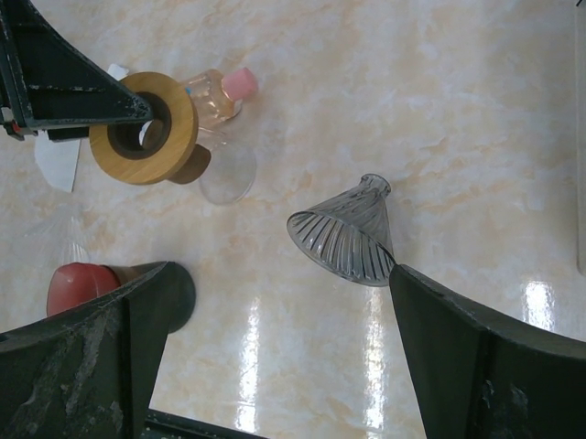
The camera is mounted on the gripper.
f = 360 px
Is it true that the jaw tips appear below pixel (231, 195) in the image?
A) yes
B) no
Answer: A
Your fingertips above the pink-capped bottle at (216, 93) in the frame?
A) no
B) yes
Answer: A
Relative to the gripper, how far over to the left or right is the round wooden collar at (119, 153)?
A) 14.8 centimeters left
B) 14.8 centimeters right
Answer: A
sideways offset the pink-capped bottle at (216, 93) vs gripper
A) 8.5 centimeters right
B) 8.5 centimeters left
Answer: B
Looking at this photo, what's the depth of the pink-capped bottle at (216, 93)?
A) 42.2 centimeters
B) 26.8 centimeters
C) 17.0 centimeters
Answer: A
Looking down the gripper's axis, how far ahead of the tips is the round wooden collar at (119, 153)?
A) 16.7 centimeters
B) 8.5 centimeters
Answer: A
